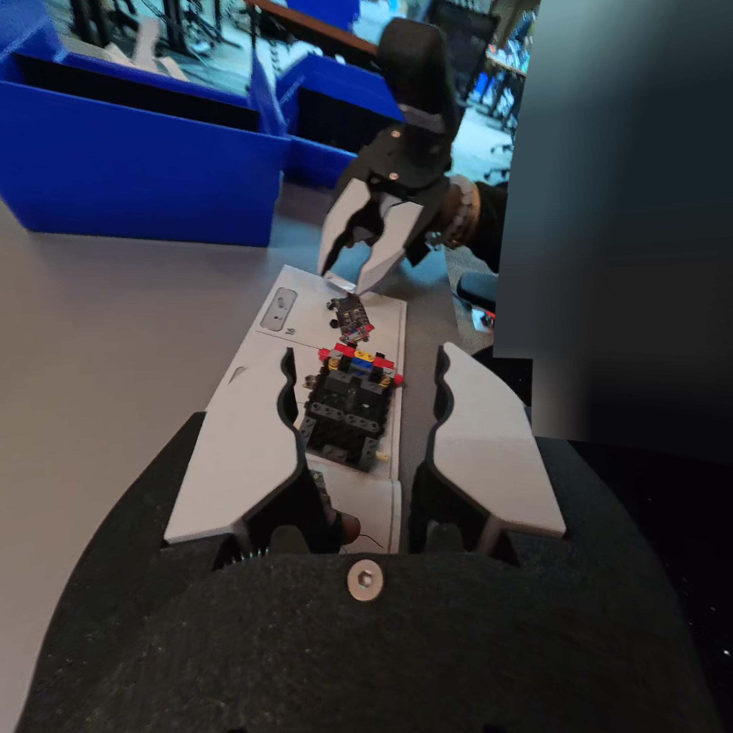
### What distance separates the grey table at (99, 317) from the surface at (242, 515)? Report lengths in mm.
230

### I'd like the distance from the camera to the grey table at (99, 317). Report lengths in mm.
214

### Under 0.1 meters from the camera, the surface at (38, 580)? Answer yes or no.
No

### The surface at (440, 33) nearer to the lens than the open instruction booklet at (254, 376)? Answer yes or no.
No

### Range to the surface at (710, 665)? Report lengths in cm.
14.9

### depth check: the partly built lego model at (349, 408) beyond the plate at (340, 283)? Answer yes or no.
No

